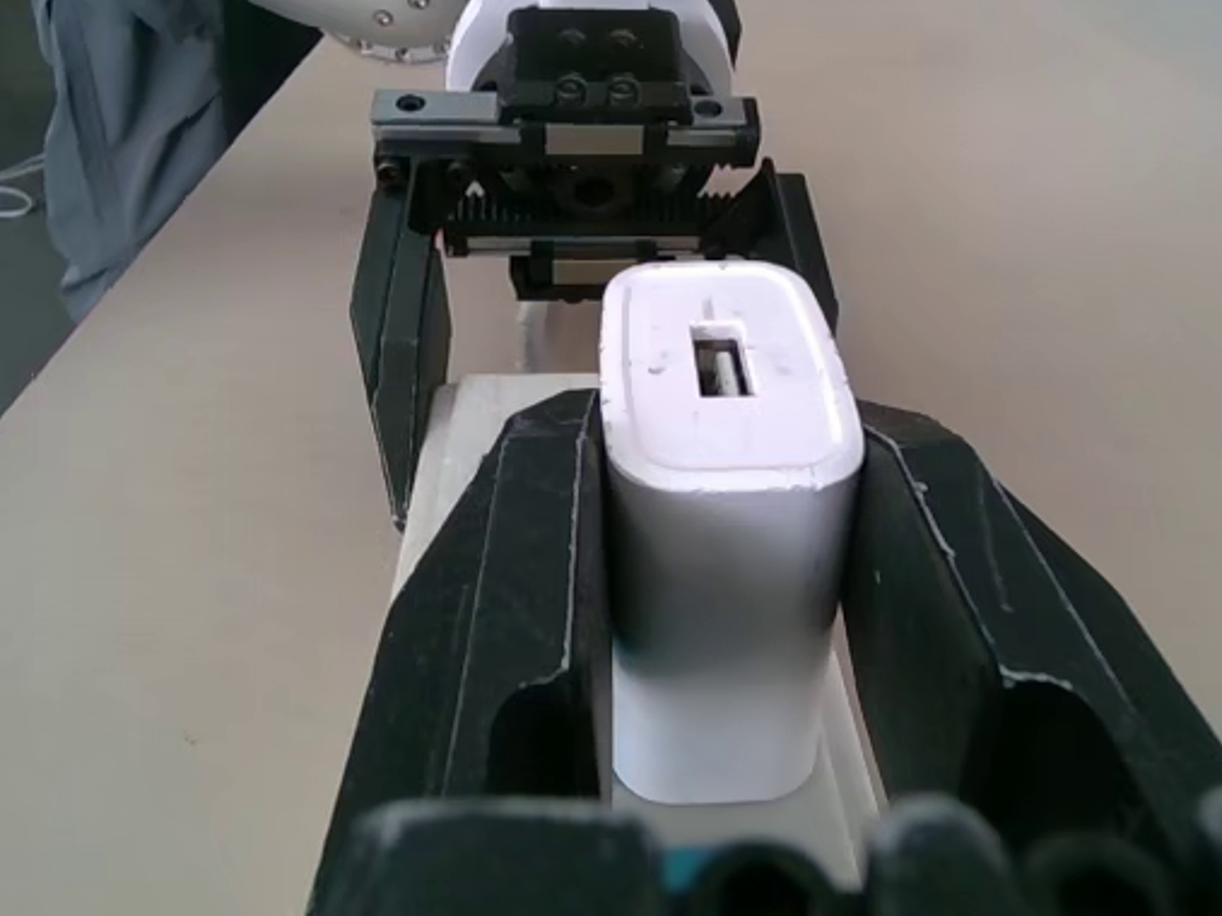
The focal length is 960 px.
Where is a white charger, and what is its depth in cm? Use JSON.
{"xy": [729, 507], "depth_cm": 7.8}
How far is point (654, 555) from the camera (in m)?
0.081
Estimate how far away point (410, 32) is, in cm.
26.0
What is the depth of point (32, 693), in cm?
15.2
